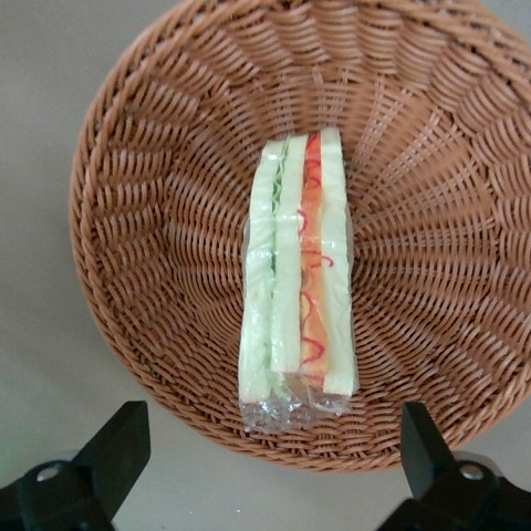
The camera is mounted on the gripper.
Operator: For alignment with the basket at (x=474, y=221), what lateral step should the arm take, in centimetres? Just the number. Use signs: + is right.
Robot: 11.2
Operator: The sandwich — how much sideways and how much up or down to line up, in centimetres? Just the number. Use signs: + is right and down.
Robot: [0.5, -3.4]
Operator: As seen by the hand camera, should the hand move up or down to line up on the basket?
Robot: up
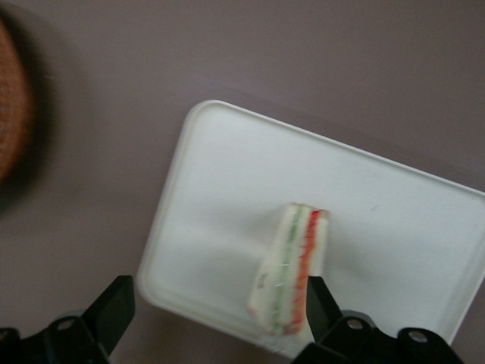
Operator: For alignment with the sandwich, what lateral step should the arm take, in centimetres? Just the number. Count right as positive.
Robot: 6.4
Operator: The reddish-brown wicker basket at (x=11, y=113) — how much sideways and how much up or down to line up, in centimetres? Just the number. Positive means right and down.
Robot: [-23.6, -10.4]
